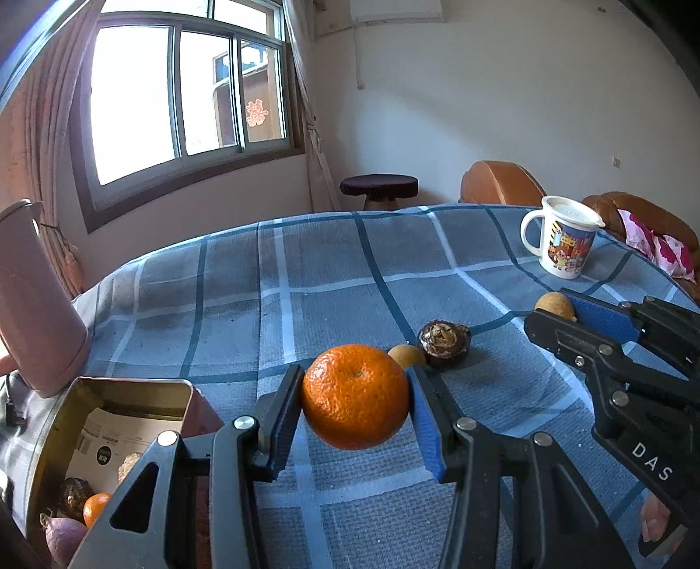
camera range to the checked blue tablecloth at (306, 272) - 30.2 cm.
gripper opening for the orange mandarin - 4.3 cm.
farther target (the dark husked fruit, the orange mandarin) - The dark husked fruit.
